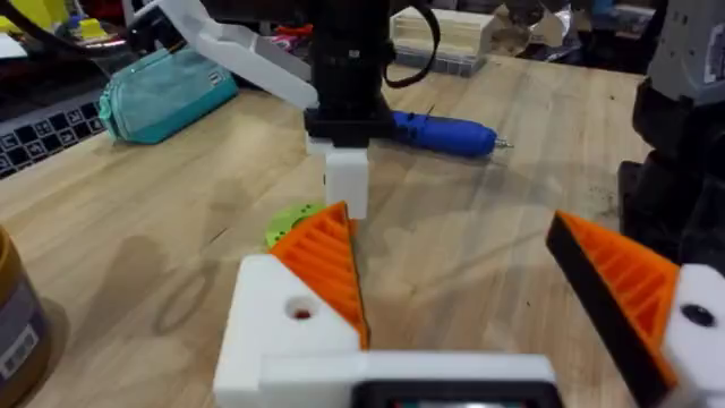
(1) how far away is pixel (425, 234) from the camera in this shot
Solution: About 434 mm
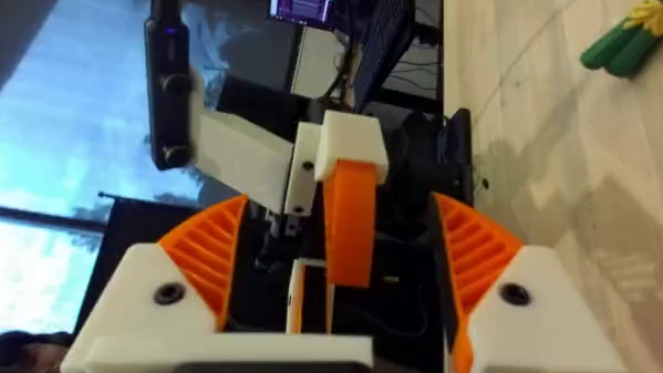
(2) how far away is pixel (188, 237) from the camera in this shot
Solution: About 143 mm
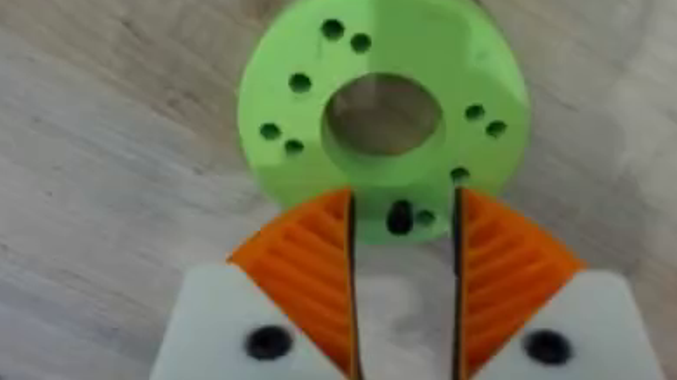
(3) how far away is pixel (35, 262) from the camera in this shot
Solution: About 255 mm
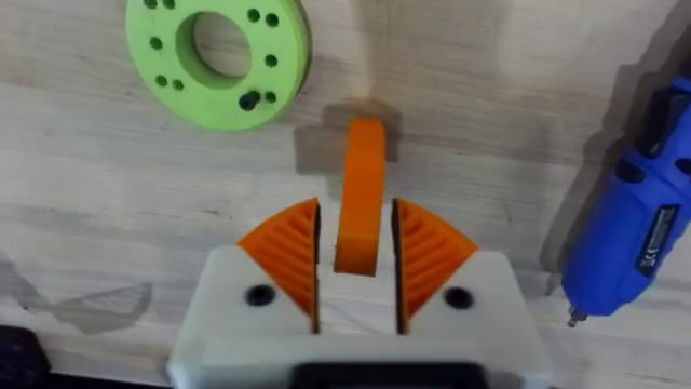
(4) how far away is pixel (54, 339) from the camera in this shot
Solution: About 372 mm
